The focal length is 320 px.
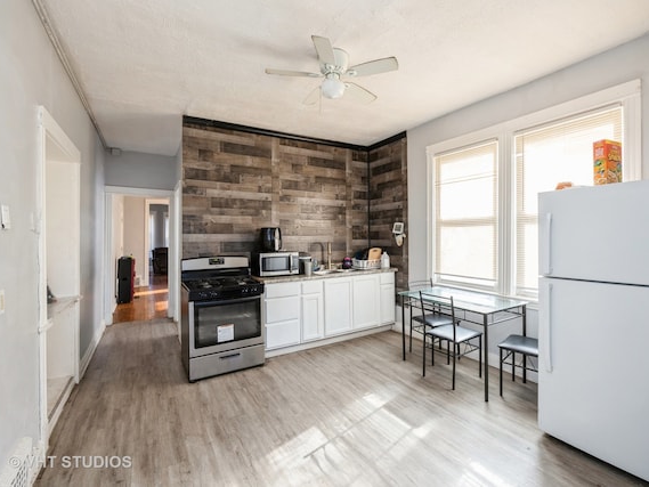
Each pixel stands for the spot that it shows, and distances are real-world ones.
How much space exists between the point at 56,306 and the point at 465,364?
152 inches

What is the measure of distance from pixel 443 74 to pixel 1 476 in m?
3.84

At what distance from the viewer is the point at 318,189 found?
15.4ft

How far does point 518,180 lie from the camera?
3138 mm

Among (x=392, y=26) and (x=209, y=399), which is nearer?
(x=392, y=26)

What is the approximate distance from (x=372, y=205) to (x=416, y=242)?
1097 millimetres

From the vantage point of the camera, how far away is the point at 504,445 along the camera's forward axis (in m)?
2.08

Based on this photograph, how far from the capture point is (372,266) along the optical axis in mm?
4528

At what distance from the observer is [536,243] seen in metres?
2.99

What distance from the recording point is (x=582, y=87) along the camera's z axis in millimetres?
2613

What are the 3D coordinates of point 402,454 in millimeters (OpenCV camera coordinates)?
(497, 1344, 2031)

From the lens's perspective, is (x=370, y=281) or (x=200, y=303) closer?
(x=200, y=303)

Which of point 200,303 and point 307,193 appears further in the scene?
point 307,193

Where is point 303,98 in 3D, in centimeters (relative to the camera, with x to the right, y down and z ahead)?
(-21, -150, 332)

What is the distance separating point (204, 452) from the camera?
210 centimetres

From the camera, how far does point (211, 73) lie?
2833 millimetres

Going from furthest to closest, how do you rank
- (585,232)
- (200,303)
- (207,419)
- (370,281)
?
(370,281) > (200,303) > (207,419) > (585,232)

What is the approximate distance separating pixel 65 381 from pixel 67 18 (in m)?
2.88

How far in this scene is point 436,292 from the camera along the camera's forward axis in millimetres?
3471

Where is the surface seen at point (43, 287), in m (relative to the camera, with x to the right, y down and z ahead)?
(-1.82, 0.29, 2.14)

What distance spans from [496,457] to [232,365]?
2398 mm

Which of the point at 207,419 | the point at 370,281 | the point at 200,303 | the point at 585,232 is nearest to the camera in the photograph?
the point at 585,232

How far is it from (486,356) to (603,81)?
237cm
